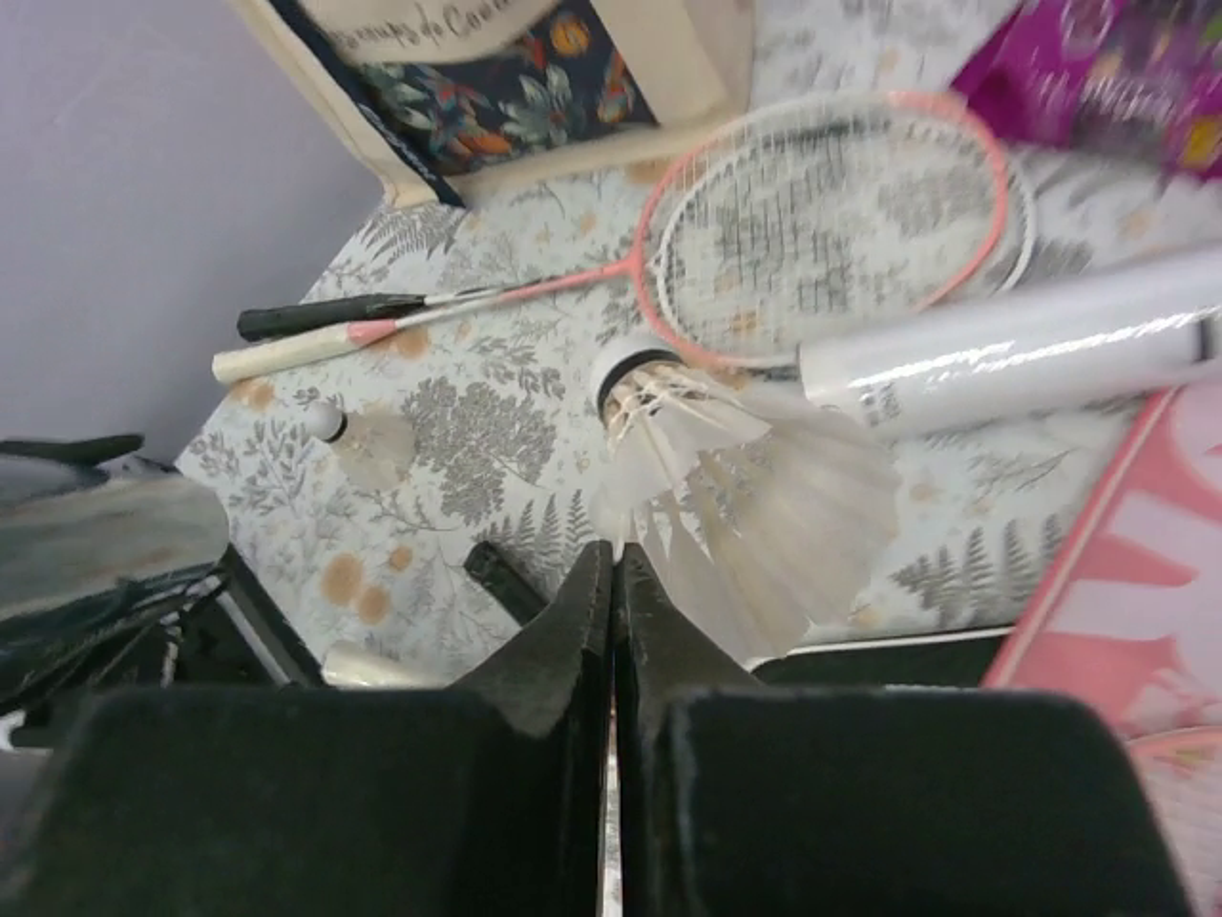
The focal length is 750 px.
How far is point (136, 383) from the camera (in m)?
0.70
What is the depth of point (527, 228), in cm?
62.3
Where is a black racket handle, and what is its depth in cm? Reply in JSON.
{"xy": [291, 319], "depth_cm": 67.2}
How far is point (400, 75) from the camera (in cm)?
52.3
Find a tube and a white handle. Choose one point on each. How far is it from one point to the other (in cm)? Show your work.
Tube: at (1131, 329), depth ≈ 34.9 cm
White handle: at (329, 342), depth ≈ 64.4 cm
Difference across the image ≈ 49.4 cm
Depth difference = 64.4 - 34.9 = 29.5 cm
Straight-line distance = √(difference across the image² + depth difference²) = √(49.4² + 29.5²) = 57.5 cm
